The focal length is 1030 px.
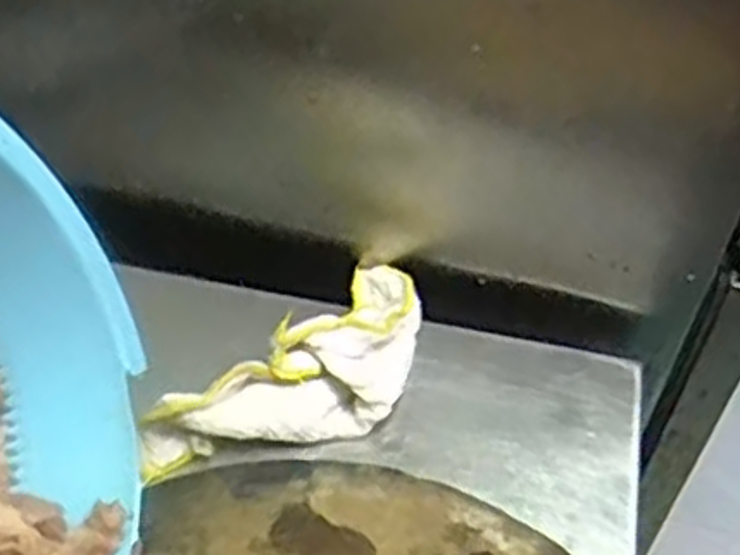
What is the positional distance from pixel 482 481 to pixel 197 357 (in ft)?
0.668

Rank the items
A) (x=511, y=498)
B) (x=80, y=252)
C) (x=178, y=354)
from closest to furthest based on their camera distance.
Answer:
1. (x=80, y=252)
2. (x=511, y=498)
3. (x=178, y=354)

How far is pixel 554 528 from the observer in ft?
2.020

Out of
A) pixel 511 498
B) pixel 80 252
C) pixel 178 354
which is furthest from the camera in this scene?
pixel 178 354

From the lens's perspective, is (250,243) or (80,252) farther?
(250,243)

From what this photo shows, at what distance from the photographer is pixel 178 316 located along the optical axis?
0.702 meters

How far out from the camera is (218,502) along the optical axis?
577 mm

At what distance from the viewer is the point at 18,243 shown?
0.524 m

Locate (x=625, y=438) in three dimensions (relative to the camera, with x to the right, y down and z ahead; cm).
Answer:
(16.5, 10.4, 66.1)

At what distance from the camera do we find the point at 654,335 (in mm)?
706

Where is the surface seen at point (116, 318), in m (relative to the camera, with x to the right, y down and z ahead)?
(-0.132, 0.021, 0.540)

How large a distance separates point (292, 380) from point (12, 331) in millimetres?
165

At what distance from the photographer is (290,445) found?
633 mm

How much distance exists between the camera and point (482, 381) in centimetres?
68.0

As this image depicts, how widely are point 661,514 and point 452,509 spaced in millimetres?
372

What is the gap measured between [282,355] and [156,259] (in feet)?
0.503

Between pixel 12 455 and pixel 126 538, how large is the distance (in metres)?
0.083

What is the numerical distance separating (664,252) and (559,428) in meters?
0.133

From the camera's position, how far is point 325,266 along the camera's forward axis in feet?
2.358

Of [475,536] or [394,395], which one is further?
[394,395]

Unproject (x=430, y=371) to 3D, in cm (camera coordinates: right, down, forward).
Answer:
(4.0, 6.2, 68.2)

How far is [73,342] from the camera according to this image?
545 millimetres
